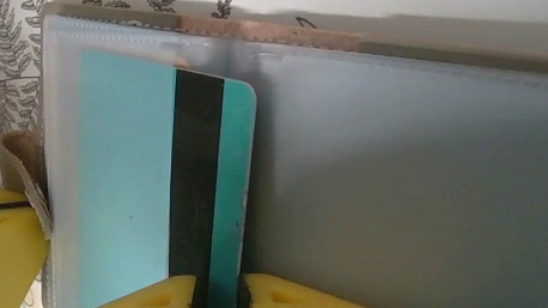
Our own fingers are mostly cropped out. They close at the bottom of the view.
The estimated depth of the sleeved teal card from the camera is 4.2 inches.
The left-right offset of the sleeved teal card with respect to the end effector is 0.5 inches left.
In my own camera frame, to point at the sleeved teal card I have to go up.
